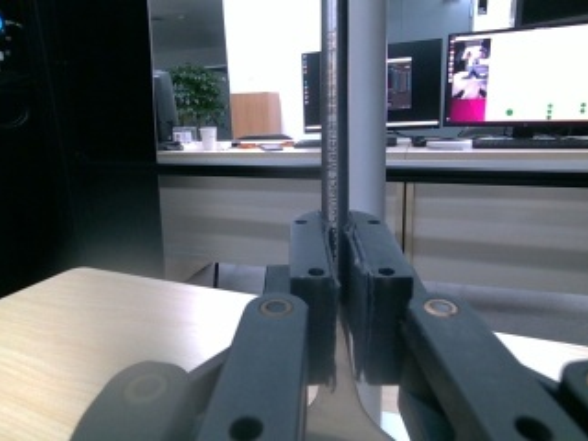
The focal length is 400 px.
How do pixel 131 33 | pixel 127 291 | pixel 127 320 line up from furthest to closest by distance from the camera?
pixel 131 33, pixel 127 291, pixel 127 320

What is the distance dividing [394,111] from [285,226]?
68.0 cm

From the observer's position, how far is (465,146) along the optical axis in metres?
1.475

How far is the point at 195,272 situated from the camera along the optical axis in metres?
2.240

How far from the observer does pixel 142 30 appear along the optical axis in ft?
4.221

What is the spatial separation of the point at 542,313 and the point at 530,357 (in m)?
1.322

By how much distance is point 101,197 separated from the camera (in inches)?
58.28

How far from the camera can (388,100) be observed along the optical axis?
169.8 cm

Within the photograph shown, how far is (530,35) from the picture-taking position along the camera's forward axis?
139.5cm

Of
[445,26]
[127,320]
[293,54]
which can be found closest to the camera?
[127,320]

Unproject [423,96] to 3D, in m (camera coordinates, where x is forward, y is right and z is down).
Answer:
(1.638, 0.535, -0.512)

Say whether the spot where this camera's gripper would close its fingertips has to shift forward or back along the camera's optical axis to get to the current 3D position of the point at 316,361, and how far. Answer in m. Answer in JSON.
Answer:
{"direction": "back", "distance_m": 0.032}

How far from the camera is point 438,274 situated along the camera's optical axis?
4.935 ft

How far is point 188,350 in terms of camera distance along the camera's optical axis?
0.461 metres

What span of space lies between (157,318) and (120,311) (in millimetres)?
64

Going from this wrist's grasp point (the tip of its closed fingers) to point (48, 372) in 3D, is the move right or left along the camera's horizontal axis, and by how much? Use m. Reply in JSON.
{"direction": "left", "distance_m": 0.275}

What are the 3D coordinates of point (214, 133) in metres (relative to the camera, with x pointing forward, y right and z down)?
(1.860, -0.371, -0.406)

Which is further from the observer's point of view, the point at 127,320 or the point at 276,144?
the point at 276,144

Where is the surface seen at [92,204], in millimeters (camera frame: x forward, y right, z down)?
(1500, -754, -58)

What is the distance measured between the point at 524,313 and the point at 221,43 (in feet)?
14.147

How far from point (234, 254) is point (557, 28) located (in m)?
1.487

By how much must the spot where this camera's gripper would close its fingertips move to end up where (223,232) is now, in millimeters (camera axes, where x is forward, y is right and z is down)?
(1646, -320, 46)

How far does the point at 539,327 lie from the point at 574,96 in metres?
0.859

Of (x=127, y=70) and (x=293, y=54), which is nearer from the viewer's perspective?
(x=127, y=70)

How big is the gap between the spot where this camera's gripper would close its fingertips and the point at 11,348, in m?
0.527

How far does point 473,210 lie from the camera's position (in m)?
1.394

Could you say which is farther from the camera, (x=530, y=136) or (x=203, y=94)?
(x=203, y=94)
